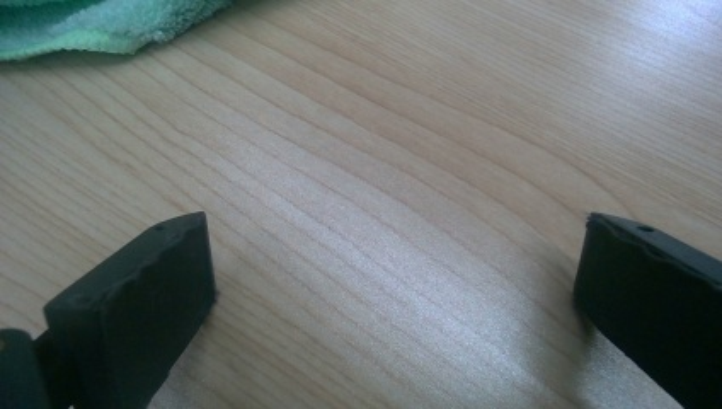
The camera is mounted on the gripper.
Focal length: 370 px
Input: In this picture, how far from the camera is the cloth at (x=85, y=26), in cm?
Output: 13.3
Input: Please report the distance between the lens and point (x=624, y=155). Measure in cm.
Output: 11.6
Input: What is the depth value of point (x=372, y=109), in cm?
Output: 12.4
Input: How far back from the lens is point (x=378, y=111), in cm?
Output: 12.4
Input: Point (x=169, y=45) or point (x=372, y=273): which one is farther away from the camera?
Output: point (x=169, y=45)
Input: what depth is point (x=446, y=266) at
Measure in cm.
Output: 10.1
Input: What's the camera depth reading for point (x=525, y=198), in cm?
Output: 10.9
